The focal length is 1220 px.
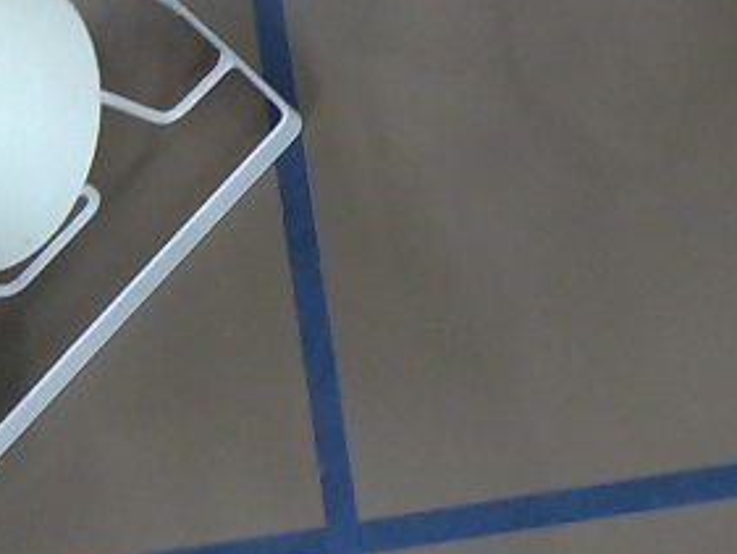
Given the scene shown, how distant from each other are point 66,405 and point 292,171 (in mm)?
101

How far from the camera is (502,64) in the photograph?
0.371m

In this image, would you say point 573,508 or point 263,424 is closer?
point 573,508

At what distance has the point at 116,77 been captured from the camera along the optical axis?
1.322 ft

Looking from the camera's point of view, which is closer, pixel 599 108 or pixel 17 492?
pixel 599 108

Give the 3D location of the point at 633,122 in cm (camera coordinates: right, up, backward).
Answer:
(7.9, 4.7, -35.9)

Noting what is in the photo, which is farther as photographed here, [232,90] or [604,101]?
[232,90]

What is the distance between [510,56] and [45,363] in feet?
0.570

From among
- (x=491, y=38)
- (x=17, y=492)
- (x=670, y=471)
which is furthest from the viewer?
(x=17, y=492)

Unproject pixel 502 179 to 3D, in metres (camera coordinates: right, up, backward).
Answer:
(0.040, 0.029, -0.367)

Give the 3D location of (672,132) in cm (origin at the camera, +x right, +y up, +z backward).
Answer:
(9.1, 4.3, -35.5)

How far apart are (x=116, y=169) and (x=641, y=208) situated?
16.6 centimetres

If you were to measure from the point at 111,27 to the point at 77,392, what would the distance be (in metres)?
0.117

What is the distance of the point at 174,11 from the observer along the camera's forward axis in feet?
1.313

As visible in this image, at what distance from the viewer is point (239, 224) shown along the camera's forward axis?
387mm

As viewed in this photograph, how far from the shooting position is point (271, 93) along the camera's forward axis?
385 millimetres

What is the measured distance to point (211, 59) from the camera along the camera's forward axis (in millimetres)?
395

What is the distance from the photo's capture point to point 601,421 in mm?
352

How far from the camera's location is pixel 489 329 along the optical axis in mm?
364

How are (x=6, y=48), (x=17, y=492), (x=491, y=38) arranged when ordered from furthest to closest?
(x=17, y=492) → (x=491, y=38) → (x=6, y=48)

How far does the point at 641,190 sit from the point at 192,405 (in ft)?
0.498

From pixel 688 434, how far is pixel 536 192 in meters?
0.085

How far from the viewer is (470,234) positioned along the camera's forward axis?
0.368 meters
